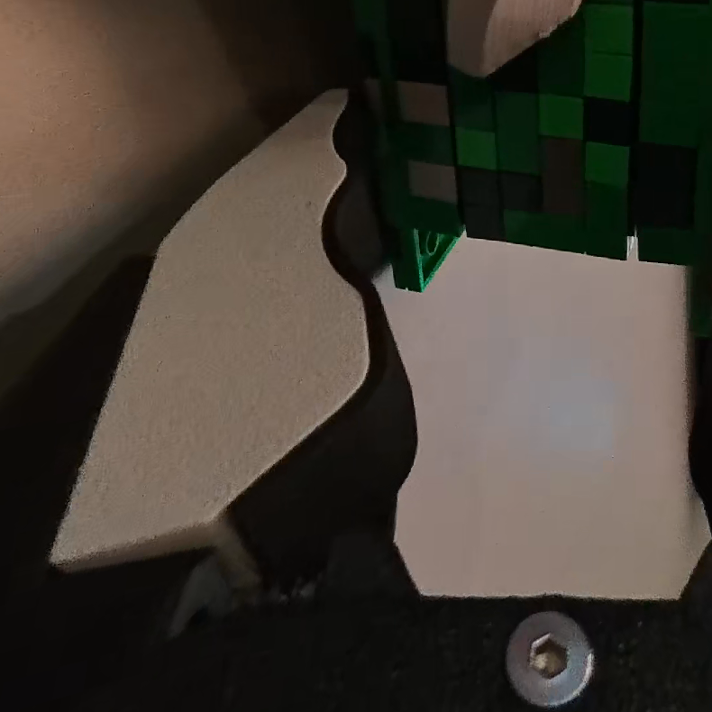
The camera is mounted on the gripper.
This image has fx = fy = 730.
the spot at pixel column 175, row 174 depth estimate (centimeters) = 11.7
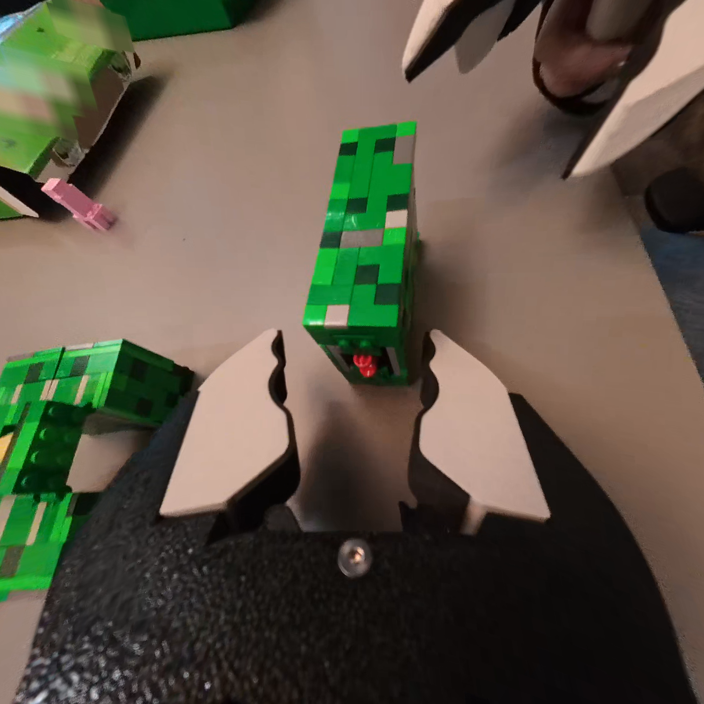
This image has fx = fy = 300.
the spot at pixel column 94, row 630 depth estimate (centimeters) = 4.5
